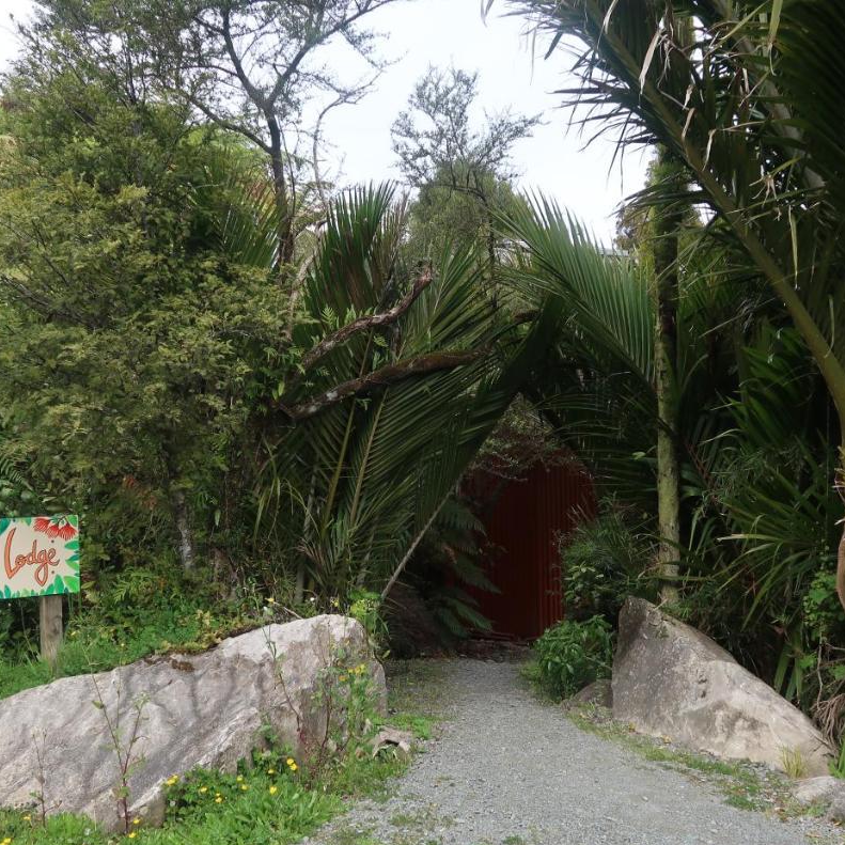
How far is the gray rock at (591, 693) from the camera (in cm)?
536.3
